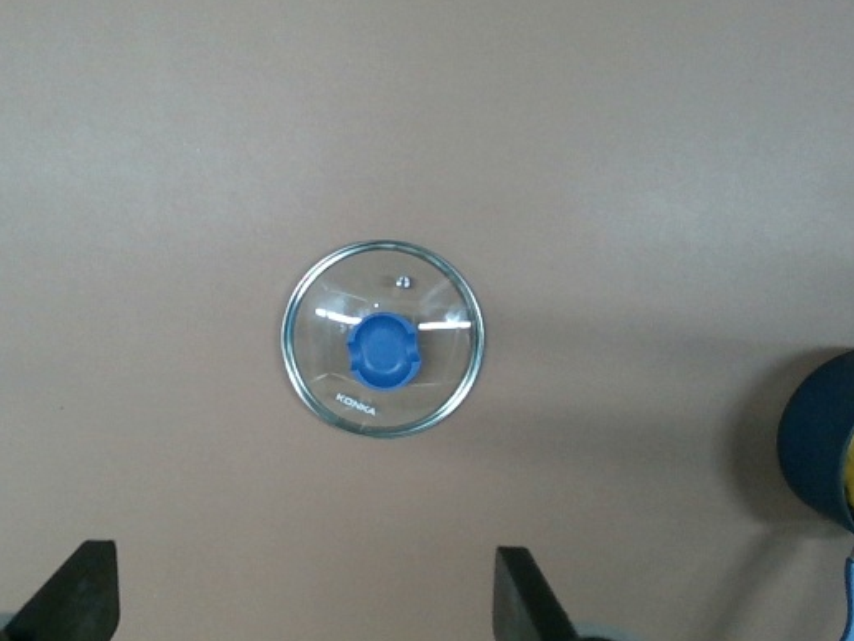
the blue knob axial distance ahead of gripper = 13.3in
the blue knob offset left or right of the jaws = 1.5in to the right
